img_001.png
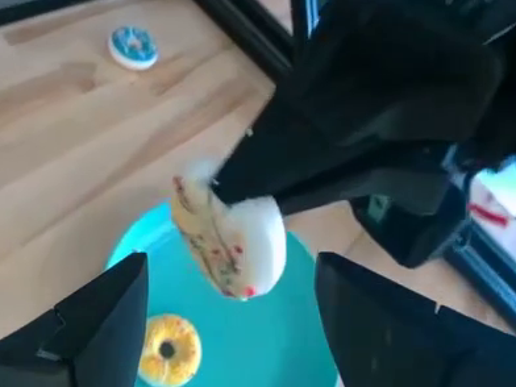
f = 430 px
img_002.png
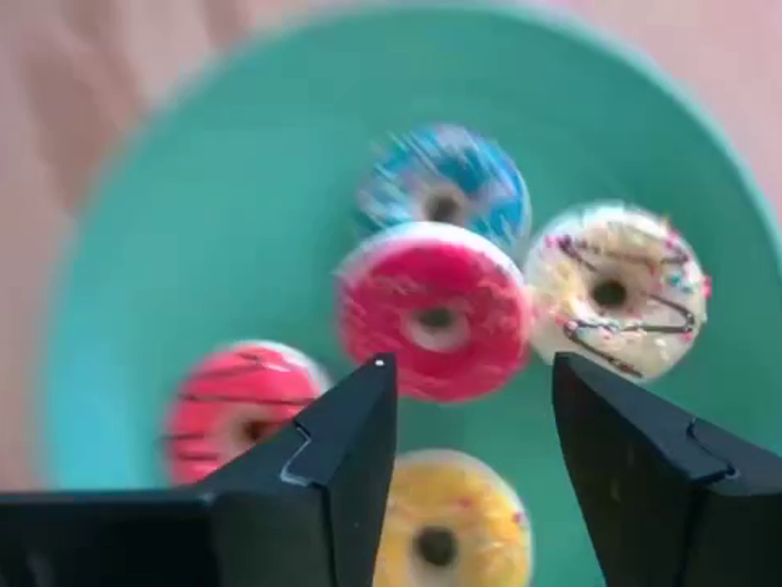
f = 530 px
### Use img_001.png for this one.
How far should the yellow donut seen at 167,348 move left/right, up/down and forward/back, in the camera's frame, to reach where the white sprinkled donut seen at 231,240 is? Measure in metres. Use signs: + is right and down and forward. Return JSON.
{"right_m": 0.032, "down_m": -0.088, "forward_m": -0.166}

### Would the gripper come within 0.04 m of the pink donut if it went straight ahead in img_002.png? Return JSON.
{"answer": true}

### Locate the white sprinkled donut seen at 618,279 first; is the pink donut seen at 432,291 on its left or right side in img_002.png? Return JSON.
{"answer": "left"}

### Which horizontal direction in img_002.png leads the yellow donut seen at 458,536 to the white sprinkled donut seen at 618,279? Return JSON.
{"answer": "right"}

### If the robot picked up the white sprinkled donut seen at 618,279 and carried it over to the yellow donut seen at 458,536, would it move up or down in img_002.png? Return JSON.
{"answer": "down"}

